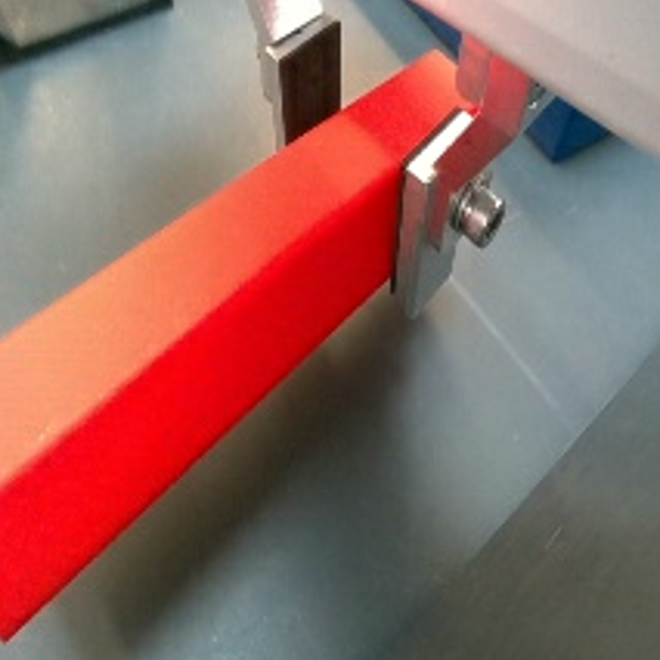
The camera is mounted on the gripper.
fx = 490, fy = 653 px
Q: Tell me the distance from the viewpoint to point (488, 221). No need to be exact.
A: Roughly 12 centimeters
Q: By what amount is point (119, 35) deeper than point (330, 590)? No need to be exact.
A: Roughly 11 centimeters
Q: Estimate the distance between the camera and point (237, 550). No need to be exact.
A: Roughly 14 centimeters
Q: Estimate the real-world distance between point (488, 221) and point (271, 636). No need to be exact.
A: Roughly 10 centimeters
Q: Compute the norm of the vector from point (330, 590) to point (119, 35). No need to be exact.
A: Roughly 23 centimeters
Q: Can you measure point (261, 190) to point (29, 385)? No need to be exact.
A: Roughly 6 centimeters
